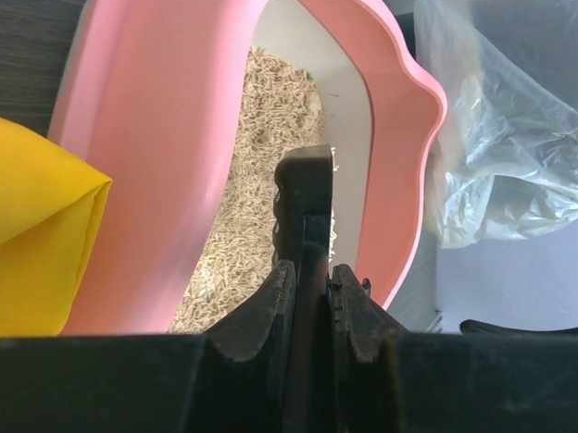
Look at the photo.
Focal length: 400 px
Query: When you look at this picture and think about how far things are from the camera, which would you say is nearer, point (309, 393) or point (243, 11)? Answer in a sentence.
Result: Point (309, 393) sits closer.
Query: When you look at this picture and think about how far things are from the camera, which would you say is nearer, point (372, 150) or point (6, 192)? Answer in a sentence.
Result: Point (6, 192) sits closer.
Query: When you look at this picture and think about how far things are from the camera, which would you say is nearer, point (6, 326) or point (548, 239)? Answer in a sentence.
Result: Point (6, 326) sits closer.
